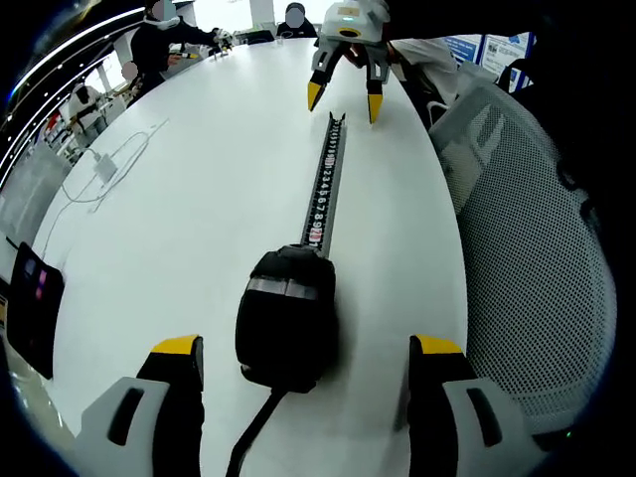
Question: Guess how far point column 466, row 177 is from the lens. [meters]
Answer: 0.233 meters, roughly.

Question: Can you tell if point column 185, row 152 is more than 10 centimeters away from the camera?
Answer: yes

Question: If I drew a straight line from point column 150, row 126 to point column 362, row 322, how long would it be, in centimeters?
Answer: roughly 62.7 centimeters

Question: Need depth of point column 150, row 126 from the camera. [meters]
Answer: It's roughly 0.366 meters from the lens.

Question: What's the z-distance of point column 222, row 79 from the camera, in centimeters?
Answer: 48.6 centimeters or so.

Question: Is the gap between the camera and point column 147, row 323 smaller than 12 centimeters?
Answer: no

